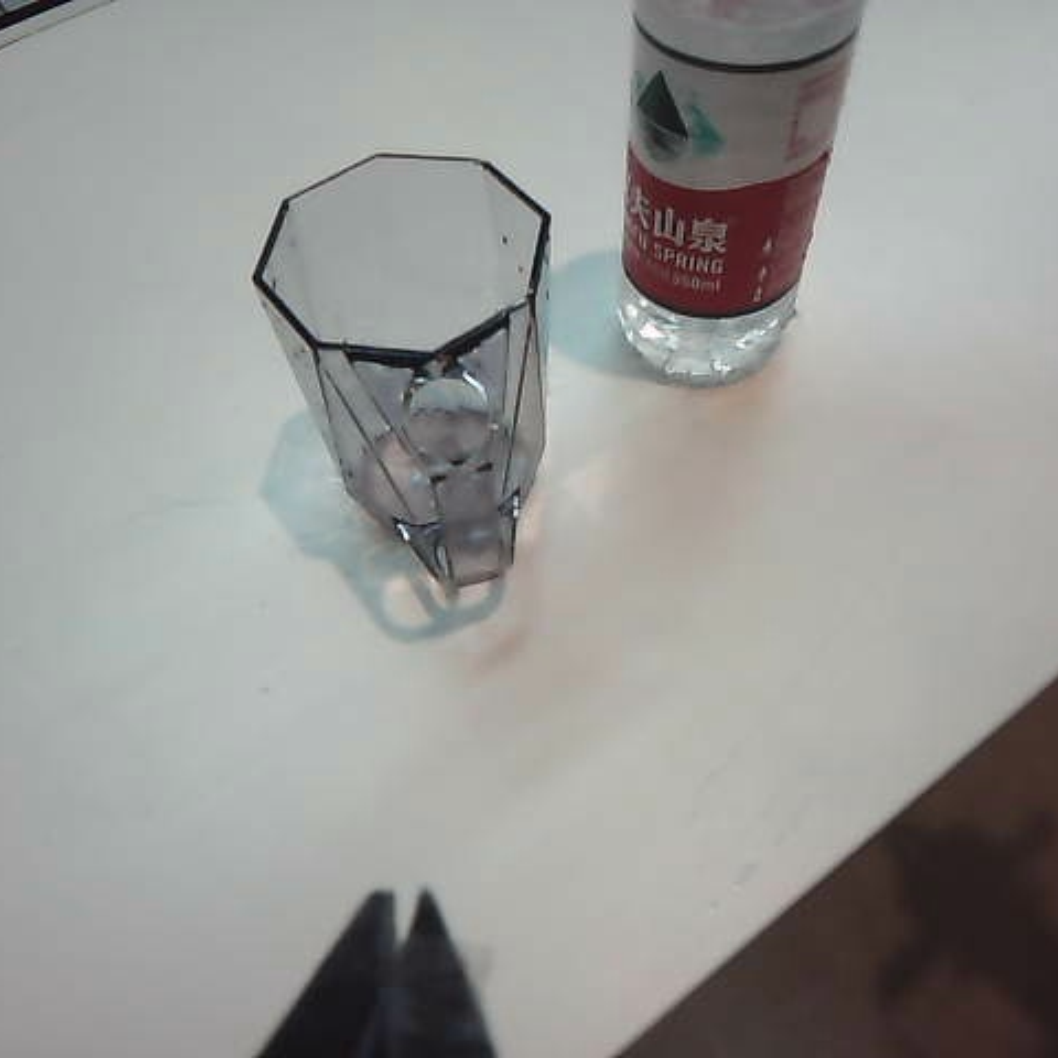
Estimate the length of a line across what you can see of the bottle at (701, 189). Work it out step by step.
Actual size ≈ 5.9 cm
Opposite edges: (628, 186), (821, 194)
Size in the image = √((821 − 628)² + (194 − 186)²) = 193 px
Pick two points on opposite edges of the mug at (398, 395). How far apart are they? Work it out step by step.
Actual size ≈ 11.5 cm
Opposite edges: (396, 535), (404, 154)
Size in the image = √((404 − 396)² + (535 − 154)²) = 381 px
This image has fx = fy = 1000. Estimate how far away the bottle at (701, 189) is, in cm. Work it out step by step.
Distance = focal length × actual size / size in the image = 1000 × 5.9 / 193 = 30.6 cm
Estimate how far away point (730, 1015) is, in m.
0.254
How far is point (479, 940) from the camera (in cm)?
26.7
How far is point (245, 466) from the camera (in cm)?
36.0
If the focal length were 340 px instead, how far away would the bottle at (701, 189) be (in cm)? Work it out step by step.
Distance = focal length × actual size / size in the image = 340 × 5.9 / 193 = 10.4 cm
